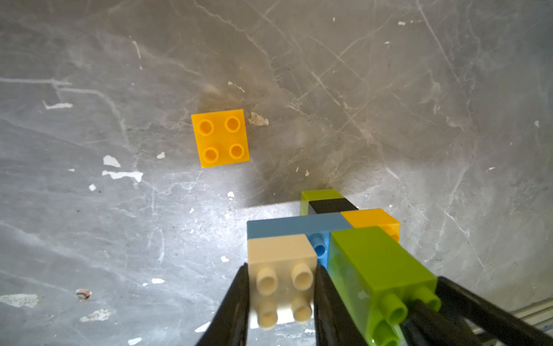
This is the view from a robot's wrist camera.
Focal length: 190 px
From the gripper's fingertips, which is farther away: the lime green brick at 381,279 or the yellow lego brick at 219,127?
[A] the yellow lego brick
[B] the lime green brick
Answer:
A
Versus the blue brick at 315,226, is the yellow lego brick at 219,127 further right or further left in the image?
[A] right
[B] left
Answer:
B
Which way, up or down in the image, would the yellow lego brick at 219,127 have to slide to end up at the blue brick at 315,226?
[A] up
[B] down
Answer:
B
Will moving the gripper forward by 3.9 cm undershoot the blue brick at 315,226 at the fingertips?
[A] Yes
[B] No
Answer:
B
